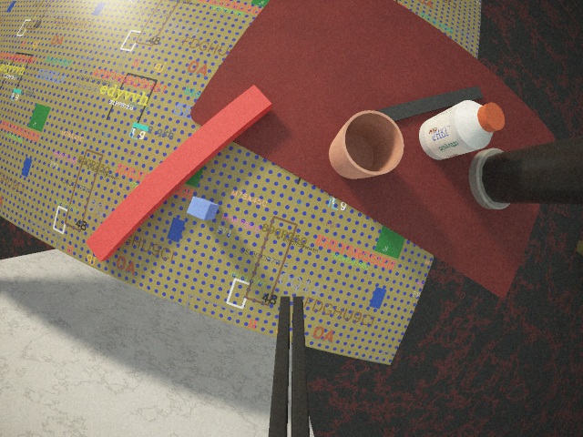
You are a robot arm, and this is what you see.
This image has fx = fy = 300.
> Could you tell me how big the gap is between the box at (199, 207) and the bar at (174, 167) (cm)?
3.0 cm
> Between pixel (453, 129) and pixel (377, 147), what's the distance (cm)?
9.3 cm
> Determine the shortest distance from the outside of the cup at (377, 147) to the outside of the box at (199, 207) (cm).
13.8 cm
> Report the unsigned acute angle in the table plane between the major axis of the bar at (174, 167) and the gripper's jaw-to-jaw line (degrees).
42°
